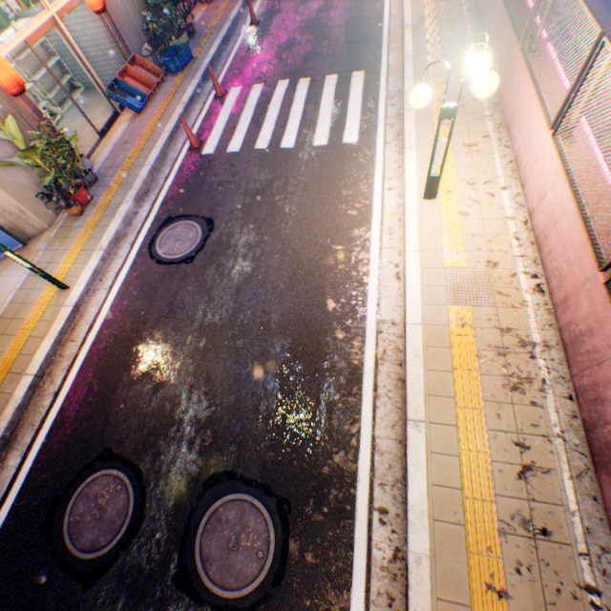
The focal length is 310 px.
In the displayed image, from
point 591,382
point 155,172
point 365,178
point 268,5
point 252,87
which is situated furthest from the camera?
point 268,5

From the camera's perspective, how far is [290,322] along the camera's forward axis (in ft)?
17.1

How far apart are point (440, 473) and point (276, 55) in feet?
40.5

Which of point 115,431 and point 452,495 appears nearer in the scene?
point 452,495

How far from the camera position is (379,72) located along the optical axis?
850 centimetres

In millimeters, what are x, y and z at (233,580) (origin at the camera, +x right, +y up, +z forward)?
(-864, -3302, 3662)

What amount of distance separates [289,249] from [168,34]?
10.1 meters

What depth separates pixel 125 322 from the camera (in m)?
5.84

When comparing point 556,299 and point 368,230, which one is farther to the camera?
point 368,230

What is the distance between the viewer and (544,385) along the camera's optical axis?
3891 mm

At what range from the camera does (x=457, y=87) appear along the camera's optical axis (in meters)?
7.19

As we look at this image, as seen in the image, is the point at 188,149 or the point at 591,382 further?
the point at 188,149

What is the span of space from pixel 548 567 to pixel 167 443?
4811mm

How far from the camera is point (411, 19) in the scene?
9195 millimetres

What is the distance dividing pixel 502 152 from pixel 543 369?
433 centimetres

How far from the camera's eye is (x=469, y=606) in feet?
10.1

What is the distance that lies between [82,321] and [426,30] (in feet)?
38.2

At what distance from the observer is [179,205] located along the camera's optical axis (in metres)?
7.24

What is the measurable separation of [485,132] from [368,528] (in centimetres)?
740

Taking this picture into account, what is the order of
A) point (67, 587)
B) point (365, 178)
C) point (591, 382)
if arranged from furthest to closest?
point (365, 178)
point (67, 587)
point (591, 382)

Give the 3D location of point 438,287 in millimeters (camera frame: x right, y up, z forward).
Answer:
(2093, 278, 4801)

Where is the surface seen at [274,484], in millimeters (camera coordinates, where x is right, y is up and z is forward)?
(-414, -2390, 4078)

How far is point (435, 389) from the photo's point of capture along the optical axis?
4090 millimetres
